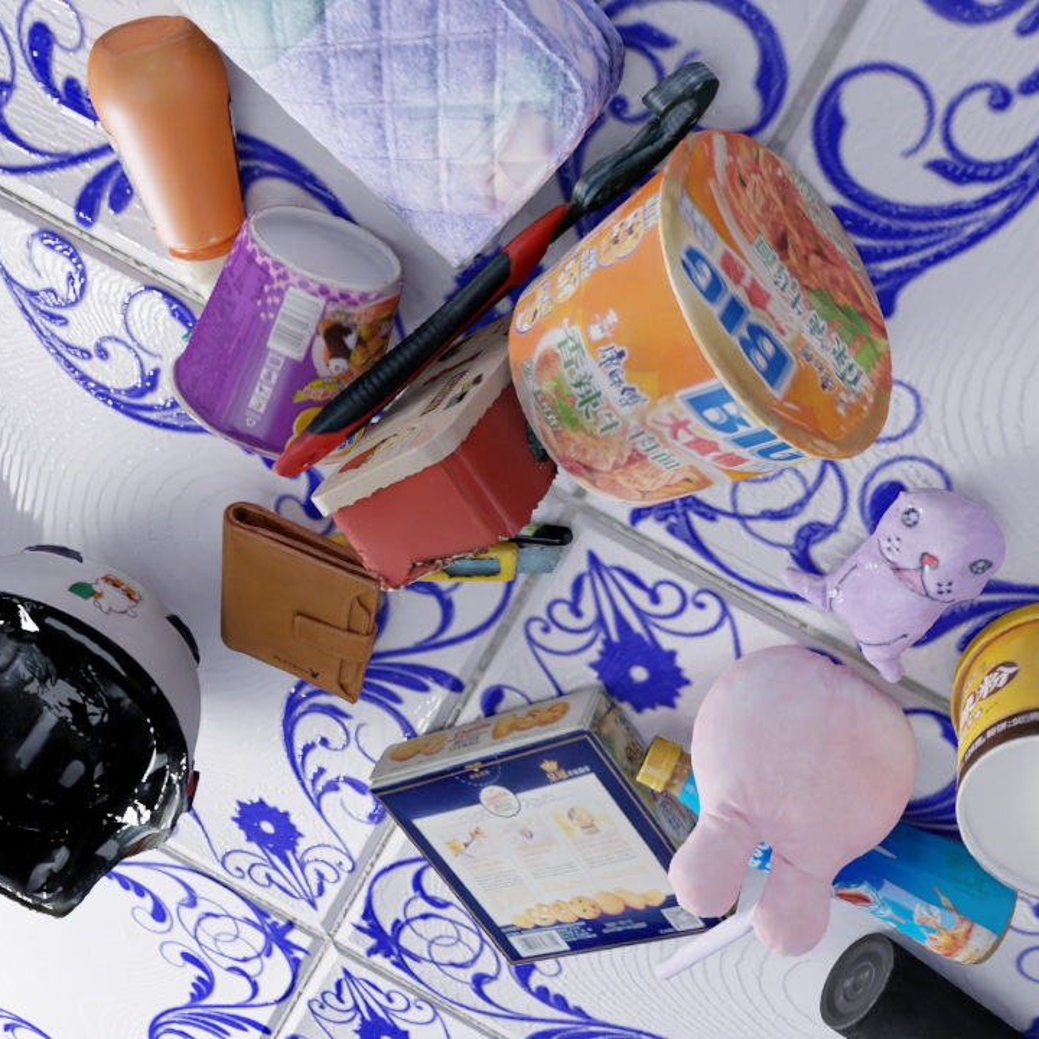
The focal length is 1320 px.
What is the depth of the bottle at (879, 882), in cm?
77.3
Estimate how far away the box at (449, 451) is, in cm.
63.8
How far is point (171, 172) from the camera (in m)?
0.645
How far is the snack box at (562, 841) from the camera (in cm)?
86.5
